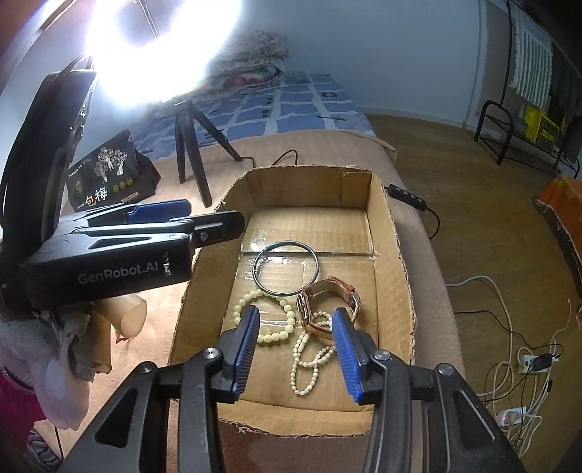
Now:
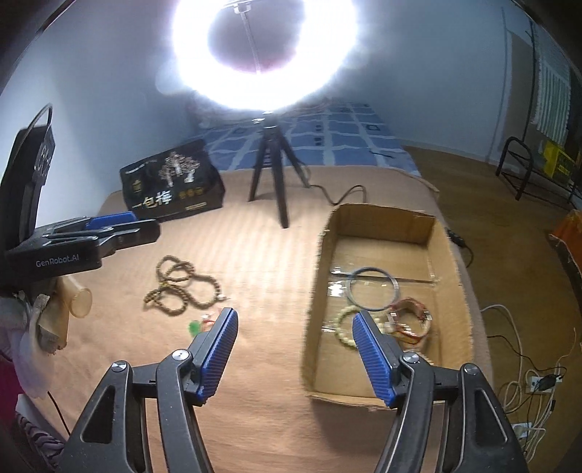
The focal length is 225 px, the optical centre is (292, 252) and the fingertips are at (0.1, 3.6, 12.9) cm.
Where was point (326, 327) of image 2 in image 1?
[227, 318]
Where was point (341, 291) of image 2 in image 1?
[248, 272]
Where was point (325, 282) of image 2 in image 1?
[229, 263]
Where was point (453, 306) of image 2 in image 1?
[392, 285]
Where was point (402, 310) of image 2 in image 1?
[324, 293]
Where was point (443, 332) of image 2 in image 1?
[381, 322]
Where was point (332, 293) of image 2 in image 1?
[238, 276]
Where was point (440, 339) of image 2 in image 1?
[378, 332]
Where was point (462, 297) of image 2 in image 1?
[403, 273]
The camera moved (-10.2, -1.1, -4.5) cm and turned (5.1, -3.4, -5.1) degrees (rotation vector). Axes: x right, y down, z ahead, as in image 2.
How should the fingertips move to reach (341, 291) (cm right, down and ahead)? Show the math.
Same point in image 1: (248, 272)
Lens distortion: small
With the camera's turn undone = (248, 272) rotated by (-5.1, 3.4, 5.1) degrees = (259, 289)
Parallax in x = 259 - 341 = -82 px
Pixels from centre = 259 - 292 = -33 px
Depth = (focal length * move right - pixels from centre * move ahead) / parallax = (225 * (-10.2) - (-33) * (-4.5)) / (-82) = (-2295 - 148.5) / (-82) = -2443.5 / (-82) = 29.8 cm
Right of the camera ≈ 6.7 cm
Down from the camera ≈ 5.3 cm
Offset = (right, down, depth) - fingertips = (6.7, 5.3, 29.8) - (0.1, 3.6, 12.9) = (6.6, 1.7, 16.9) cm
Between the fingers? no
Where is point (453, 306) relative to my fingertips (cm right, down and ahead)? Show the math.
Same point in image 1: (392, 285)
Lens distortion: too large to triangulate
Depth by eye ≈ 21.7 cm
Right of the camera ≈ 19.6 cm
Down from the camera ≈ 6.6 cm
Offset = (right, down, depth) - fingertips = (19.6, 6.6, 21.7) - (0.1, 3.6, 12.9) = (19.5, 3.0, 8.8) cm
Between the fingers? no
